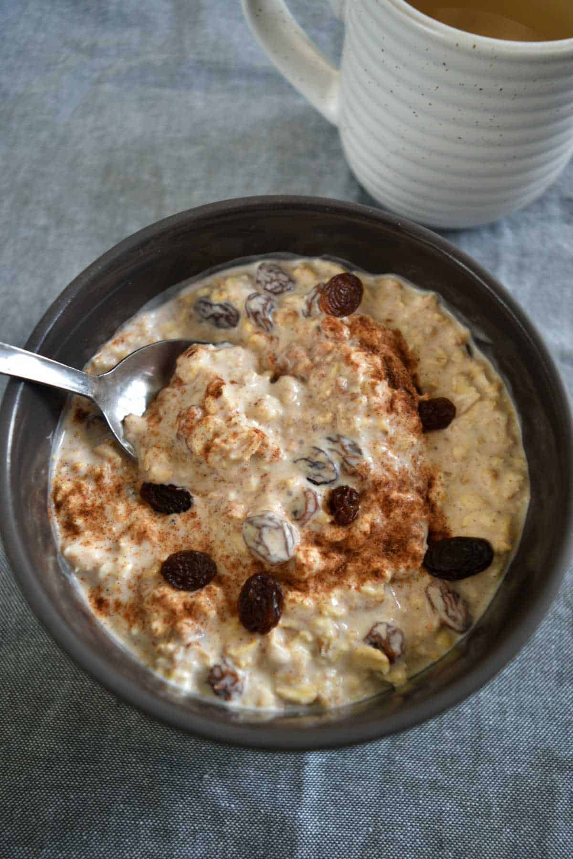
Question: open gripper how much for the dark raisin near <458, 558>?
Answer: 11 millimetres.

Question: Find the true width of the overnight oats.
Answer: 120 millimetres.

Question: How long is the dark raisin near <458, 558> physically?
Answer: 18 millimetres.

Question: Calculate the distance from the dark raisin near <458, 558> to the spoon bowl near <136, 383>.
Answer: 97 millimetres.

